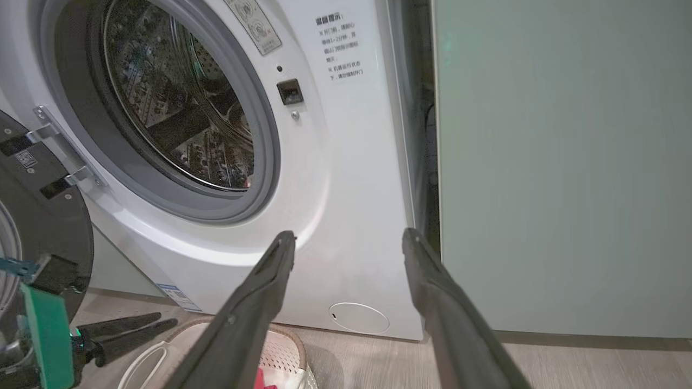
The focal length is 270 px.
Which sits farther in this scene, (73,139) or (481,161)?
(73,139)

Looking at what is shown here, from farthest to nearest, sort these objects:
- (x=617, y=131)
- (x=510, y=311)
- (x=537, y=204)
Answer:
(x=510, y=311) > (x=537, y=204) > (x=617, y=131)

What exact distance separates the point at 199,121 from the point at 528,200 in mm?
675

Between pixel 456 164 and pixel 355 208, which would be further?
pixel 355 208

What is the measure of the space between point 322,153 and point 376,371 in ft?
1.407

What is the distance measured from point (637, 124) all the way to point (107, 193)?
702mm

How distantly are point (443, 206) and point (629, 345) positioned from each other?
474 mm

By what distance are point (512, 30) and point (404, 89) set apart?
8.7 cm

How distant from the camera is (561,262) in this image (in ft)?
0.993

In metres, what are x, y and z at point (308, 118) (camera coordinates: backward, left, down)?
(-0.277, 0.039, -0.079)

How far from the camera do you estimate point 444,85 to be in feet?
0.708

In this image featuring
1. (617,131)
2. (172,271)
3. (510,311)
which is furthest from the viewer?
(172,271)

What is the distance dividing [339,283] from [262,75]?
12.41 inches

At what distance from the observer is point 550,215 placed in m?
0.268

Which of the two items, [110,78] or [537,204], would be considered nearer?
[537,204]

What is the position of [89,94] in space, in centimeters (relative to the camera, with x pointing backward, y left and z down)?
(-36.9, 37.5, -14.7)

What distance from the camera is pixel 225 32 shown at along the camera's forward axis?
0.798ft

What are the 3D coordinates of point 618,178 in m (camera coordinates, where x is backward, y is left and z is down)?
(-0.230, -0.247, -0.015)

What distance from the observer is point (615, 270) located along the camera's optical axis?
29.5 centimetres

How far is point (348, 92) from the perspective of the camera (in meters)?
0.232

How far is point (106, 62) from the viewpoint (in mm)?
377

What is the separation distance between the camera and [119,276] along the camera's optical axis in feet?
2.155

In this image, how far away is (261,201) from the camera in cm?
37.4
